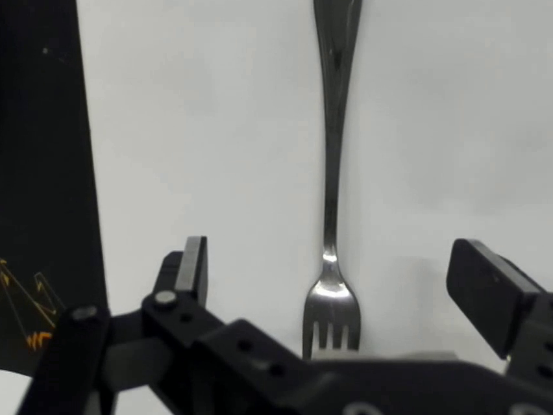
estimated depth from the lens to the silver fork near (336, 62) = 19 centimetres
